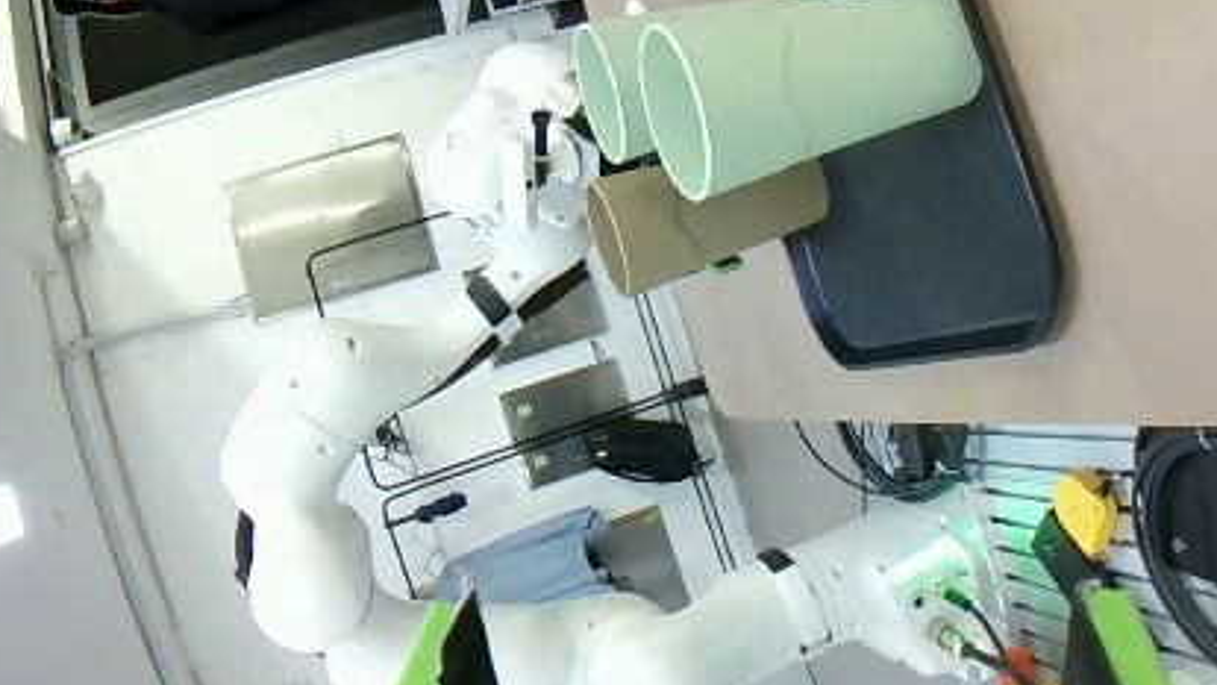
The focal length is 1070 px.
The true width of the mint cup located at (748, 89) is 3 inches.
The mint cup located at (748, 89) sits 18 inches from the camera.
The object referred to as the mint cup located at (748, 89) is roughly 7 inches long.
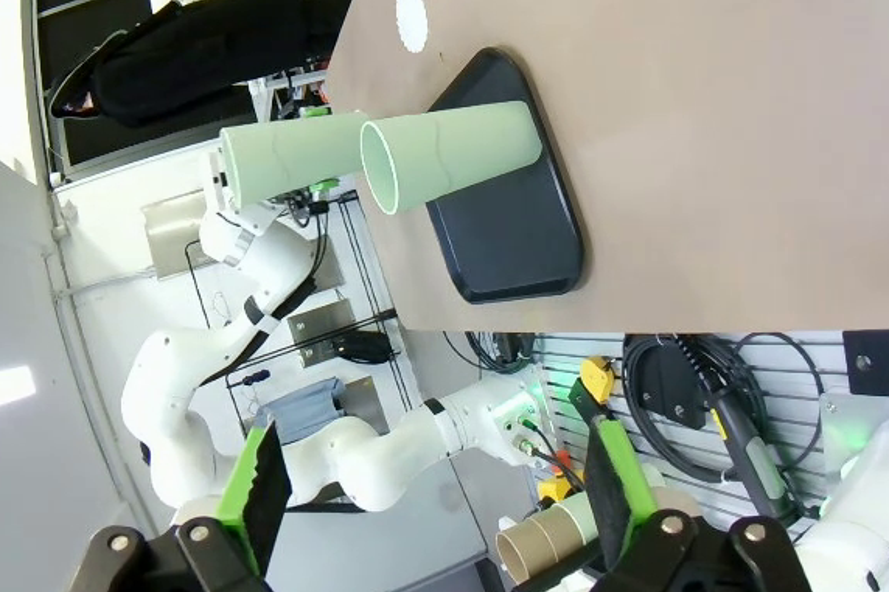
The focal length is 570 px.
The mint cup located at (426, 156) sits 19 inches from the camera.
